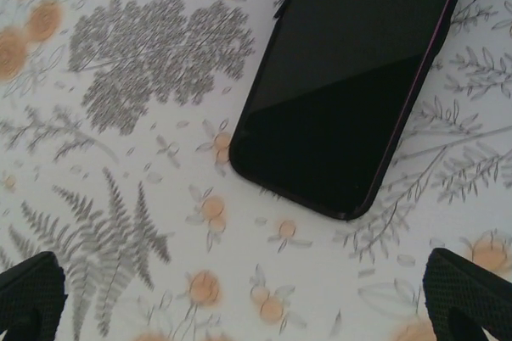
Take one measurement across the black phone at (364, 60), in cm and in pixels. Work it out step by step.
Actual size ≈ 7.7 cm
Opposite edges: (276, 21), (421, 85)
Apparent size = √((421 - 276)² + (85 - 21)²) = 158 px
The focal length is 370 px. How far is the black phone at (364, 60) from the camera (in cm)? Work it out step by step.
Depth = focal length · actual size / apparent size = 370 · 7.7 / 158 = 18.0 cm
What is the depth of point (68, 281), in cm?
23.0
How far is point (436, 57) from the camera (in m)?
0.171
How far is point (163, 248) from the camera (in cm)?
21.0
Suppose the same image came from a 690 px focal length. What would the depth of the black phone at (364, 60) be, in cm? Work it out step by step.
Depth = focal length · actual size / apparent size = 690 · 7.7 / 158 = 33.6 cm
